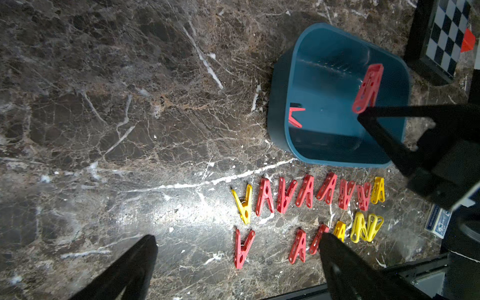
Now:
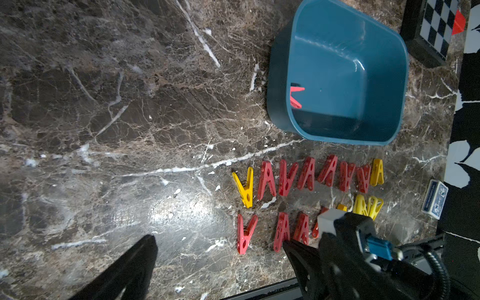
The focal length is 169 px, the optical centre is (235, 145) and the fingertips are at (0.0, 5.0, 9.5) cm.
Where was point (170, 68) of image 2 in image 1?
[175, 91]
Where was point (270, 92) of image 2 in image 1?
[271, 112]
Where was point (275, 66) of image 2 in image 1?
[277, 87]
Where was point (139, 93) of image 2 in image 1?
[145, 114]
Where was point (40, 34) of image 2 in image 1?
[58, 62]
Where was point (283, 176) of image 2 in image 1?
[281, 193]
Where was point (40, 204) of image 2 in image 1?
[52, 216]
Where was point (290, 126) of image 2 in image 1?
[288, 147]
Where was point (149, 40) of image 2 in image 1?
[156, 65]
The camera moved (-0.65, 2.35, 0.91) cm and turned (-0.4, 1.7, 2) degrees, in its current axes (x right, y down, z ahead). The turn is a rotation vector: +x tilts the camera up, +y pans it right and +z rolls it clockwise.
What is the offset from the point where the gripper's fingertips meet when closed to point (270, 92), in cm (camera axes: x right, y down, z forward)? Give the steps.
In image 1: (271, 112)
Lens distortion: small
Corrected for the turn = (271, 112) rotated by (0.4, -1.7, -2) degrees = (265, 110)
Shift in y = 110 − 92 = 18 px
Pixels from centre = 110 − 145 = -35 px
Depth = (focal length × move down − pixels from centre × move ahead) / shift = (169 × 2.35 − (-35) × 0.91) / 18 = (397.15 − (-31.85)) / 18 = 429 / 18 = 23.8 cm
Right of the camera ≈ 4.9 cm
Down from the camera ≈ -7.0 cm
From the fingertips = (right, down, depth) − fingertips = (4.9, -7.0, 23.8) − (0.0, 5.0, 9.5) = (4.9, -12.0, 14.3) cm
Would the fingertips close on that exact spot? no
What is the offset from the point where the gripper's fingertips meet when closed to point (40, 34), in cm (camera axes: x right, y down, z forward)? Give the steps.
In image 1: (58, 62)
Lens distortion: small
Corrected for the turn = (58, 62) rotated by (0.4, -1.7, -2) degrees = (44, 64)
Shift in y = 64 − 34 = 30 px
Pixels from centre = 64 − 145 = -81 px
Depth = (focal length × move down − pixels from centre × move ahead) / shift = (169 × 2.35 − (-81) × 0.91) / 30 = (397.15 − (-73.71)) / 30 = 470.86 / 30 = 15.7 cm
Right of the camera ≈ -18.3 cm
Down from the camera ≈ -9.7 cm
From the fingertips = (right, down, depth) − fingertips = (-18.3, -9.7, 15.7) − (0.0, 5.0, 9.5) = (-18.3, -14.7, 6.2) cm
Would the fingertips close on that exact spot? no
